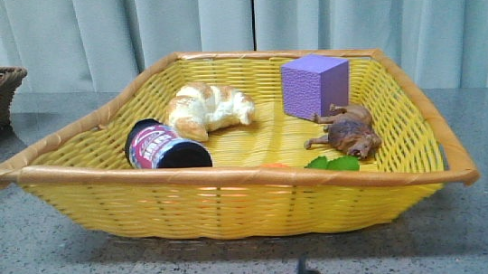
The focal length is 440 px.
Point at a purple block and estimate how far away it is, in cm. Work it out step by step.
Pixel: (314, 79)
Edge pixels: (283, 86), (348, 86)
Size in the image = 348 - 283 = 65 px
Actual size: about 7.8 cm
Distance = focal length * actual size / size in the image = 440 * 7.8 / 65 = 52.8 cm
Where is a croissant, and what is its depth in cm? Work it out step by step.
Pixel: (203, 108)
Edge pixels: (167, 106), (252, 118)
Size in the image = sqrt((252 - 167)^2 + (118 - 106)^2) = 86 px
Actual size: about 9.2 cm
Distance = focal length * actual size / size in the image = 440 * 9.2 / 86 = 47.1 cm
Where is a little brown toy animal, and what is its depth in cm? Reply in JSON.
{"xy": [350, 135], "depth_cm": 42.3}
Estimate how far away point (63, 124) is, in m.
0.595
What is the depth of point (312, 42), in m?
0.705
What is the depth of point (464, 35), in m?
0.698
